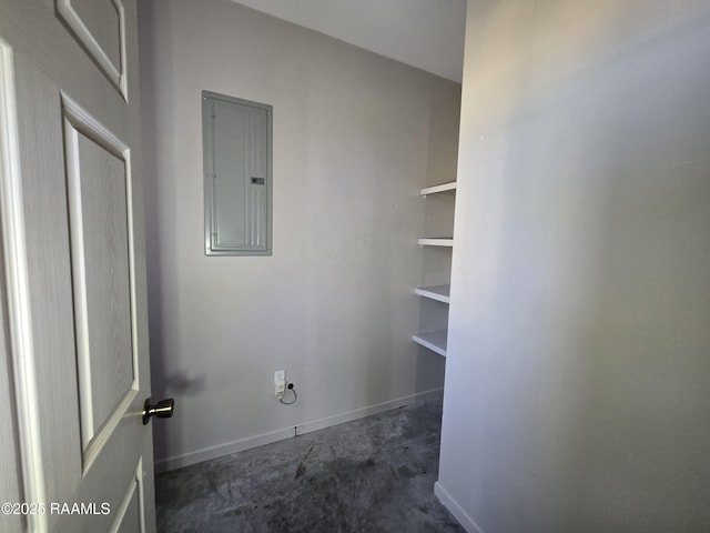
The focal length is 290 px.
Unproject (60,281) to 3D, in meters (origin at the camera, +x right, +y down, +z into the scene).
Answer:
(-0.40, 0.02, 0.40)

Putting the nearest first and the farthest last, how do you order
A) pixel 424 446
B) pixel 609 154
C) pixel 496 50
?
pixel 609 154 < pixel 496 50 < pixel 424 446

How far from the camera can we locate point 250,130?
1608mm

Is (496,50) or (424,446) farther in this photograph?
(424,446)

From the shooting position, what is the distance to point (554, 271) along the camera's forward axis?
3.19ft

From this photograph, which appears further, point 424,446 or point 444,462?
point 424,446

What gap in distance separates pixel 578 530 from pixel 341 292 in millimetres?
1494

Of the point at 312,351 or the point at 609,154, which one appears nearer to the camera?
the point at 609,154

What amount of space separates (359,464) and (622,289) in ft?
5.24

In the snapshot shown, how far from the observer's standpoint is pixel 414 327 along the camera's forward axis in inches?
90.5

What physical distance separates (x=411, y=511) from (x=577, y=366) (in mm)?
1116

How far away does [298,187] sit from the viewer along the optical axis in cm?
178

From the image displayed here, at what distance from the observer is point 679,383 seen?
0.71 metres

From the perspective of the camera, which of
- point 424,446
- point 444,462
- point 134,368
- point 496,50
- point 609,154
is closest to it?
point 134,368

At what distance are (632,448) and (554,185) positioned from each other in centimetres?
79

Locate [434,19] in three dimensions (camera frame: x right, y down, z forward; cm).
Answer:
(43, -135, 159)

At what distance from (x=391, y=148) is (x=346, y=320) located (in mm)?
1247

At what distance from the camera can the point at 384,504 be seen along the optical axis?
1.47 m

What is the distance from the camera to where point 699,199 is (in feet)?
2.23

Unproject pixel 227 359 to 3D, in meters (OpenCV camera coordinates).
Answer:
(-0.74, 0.54, 1.70)

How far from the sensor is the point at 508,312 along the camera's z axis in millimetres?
1133

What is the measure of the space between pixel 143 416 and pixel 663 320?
1.33 m

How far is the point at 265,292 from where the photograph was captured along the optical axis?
1765 mm
